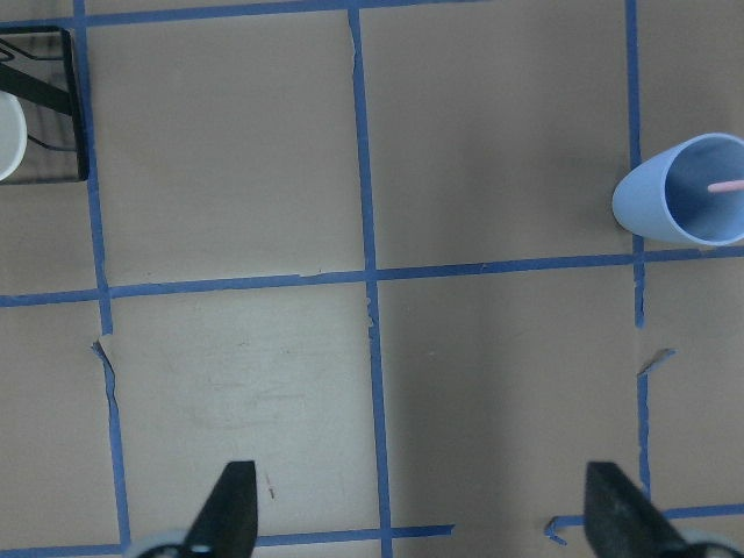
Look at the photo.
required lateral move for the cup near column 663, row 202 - Right
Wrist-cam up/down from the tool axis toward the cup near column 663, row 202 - Up
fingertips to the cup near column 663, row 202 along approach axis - 23.0 centimeters
